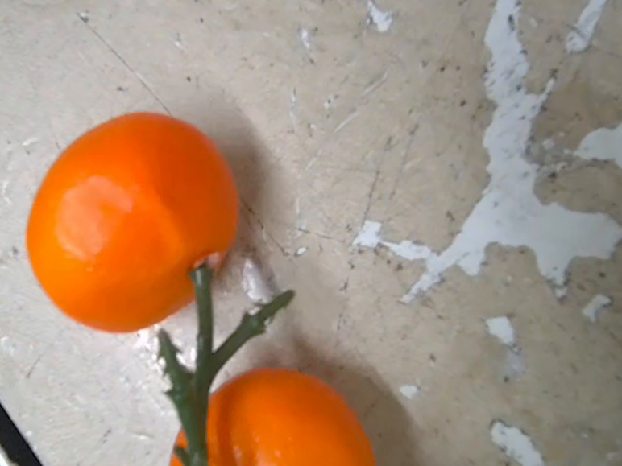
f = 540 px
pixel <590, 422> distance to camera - 12.8 centimetres
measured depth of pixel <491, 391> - 12.9 centimetres
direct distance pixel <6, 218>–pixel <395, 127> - 10.1 centimetres
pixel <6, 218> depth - 13.6 centimetres
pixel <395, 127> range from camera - 13.4 centimetres
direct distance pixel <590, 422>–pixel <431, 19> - 9.4 centimetres
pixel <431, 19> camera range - 13.5 centimetres
